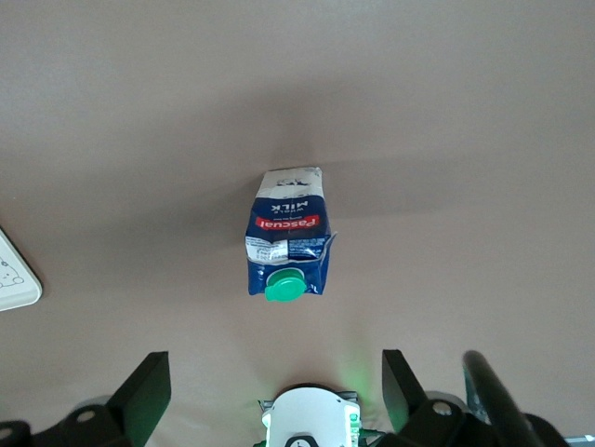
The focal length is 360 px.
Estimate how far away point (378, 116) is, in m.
0.433
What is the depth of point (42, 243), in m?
0.544
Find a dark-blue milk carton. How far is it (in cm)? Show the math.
Position in the image: (288, 233)
Endpoints: (246, 237), (330, 232)
Apparent size = sqrt((330 - 246)^2 + (237 - 232)^2) = 84 px
Actual size ≈ 7.0 cm
Depth = focal length * actual size / apparent size = 360 * 7.0 / 84 = 30.0 cm
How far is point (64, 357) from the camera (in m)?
0.660
